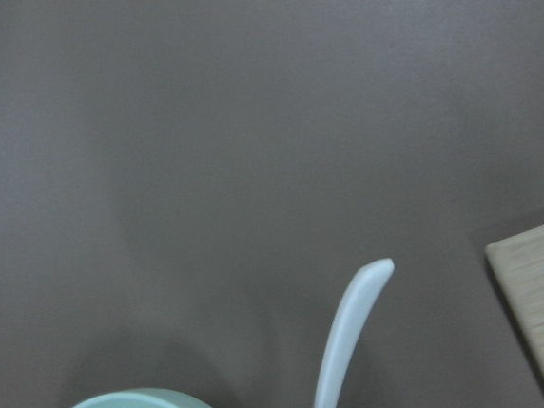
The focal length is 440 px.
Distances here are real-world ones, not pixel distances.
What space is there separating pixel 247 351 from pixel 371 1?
0.723ft

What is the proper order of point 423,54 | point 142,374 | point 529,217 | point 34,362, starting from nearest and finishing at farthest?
1. point 529,217
2. point 423,54
3. point 142,374
4. point 34,362

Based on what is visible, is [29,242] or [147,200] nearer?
[147,200]

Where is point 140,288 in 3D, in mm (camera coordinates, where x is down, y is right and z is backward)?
(55, -85, -288)

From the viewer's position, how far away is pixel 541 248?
207 millimetres

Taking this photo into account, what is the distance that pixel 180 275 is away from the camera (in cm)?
28.0

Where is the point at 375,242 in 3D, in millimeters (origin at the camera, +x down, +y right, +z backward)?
(21, 58, -246)

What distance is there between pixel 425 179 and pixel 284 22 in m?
0.130

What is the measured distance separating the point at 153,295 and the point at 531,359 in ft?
0.711

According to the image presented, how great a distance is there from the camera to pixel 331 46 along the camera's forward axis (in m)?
0.262

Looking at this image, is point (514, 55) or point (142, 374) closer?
point (514, 55)

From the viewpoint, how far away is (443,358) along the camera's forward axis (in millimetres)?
230

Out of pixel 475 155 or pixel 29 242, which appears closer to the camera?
pixel 475 155

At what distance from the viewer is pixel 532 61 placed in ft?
0.749

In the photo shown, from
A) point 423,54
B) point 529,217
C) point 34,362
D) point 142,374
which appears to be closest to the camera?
point 529,217

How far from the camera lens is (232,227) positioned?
27.2cm

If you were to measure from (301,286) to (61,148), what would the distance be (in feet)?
0.651

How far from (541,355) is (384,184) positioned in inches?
4.39

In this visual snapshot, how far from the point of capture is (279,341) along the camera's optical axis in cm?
25.8

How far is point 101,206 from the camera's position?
0.303 metres

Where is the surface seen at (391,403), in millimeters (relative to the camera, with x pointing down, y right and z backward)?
(107, 64, -236)

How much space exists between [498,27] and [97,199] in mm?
269

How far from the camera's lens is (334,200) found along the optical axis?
254 mm
